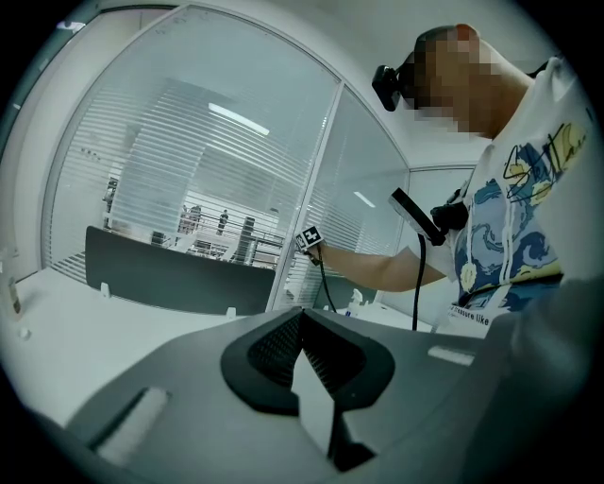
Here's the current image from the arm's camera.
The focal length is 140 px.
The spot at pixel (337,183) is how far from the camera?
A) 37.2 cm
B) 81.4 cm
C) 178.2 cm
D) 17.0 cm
B
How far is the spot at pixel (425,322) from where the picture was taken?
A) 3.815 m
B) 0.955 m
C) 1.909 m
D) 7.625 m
B
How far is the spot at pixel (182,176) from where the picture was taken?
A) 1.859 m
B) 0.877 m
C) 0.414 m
C
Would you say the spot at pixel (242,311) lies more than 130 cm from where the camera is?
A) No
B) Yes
A
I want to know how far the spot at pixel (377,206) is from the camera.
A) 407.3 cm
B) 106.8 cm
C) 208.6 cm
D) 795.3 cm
B
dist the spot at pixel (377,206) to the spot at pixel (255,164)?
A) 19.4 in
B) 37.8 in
B
